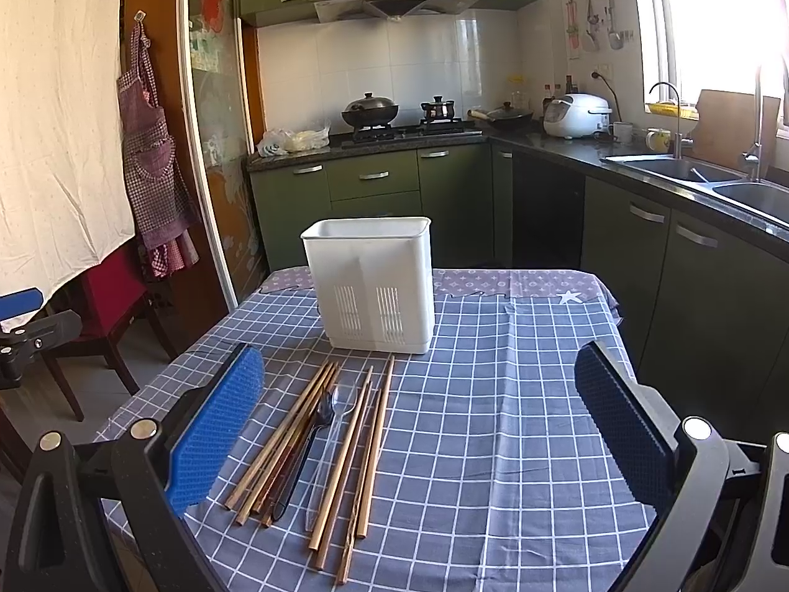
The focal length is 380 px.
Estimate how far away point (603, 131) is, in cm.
162.3
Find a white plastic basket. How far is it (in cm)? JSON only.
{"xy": [371, 266], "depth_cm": 42.1}
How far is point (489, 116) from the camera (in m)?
2.030
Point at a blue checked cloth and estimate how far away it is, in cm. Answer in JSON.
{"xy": [505, 522], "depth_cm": 23.6}
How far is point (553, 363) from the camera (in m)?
0.415
